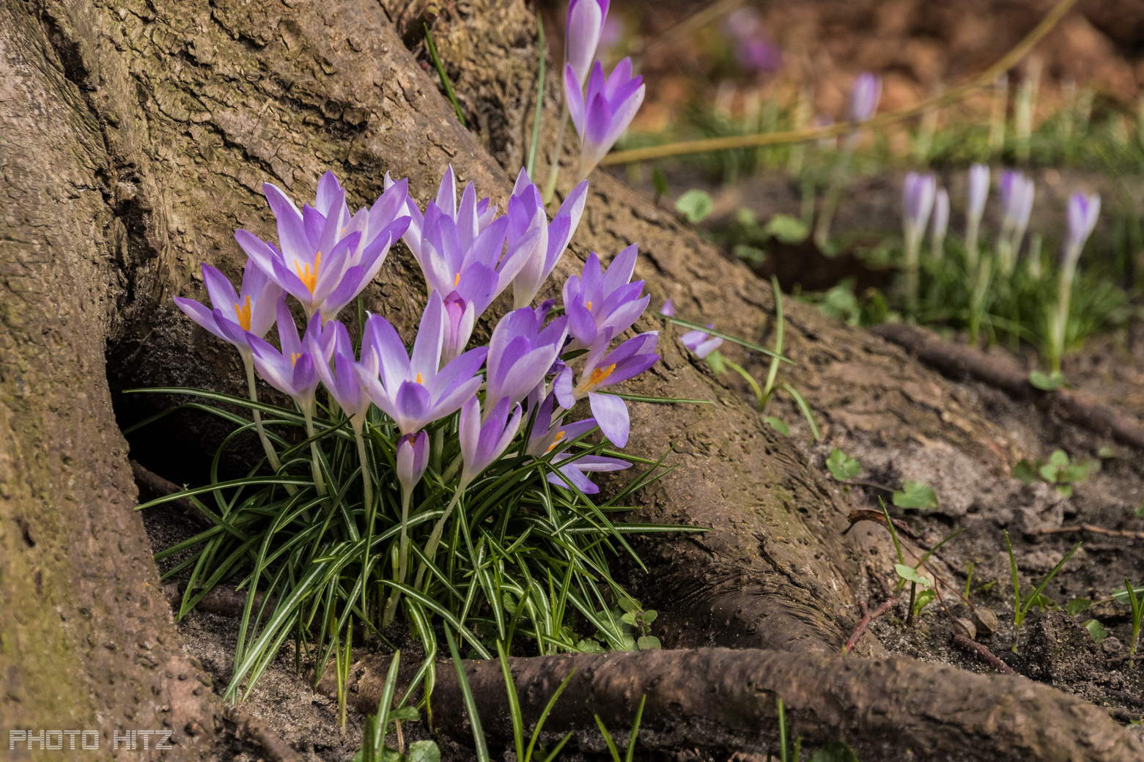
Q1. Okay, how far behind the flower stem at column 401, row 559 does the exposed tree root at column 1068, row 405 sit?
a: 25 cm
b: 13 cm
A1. a

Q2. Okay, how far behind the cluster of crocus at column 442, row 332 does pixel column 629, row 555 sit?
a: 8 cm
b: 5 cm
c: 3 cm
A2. a

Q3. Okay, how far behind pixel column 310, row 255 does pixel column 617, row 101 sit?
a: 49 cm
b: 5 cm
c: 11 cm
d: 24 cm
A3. b

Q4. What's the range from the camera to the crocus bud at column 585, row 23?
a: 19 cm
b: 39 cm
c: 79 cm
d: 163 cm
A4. b

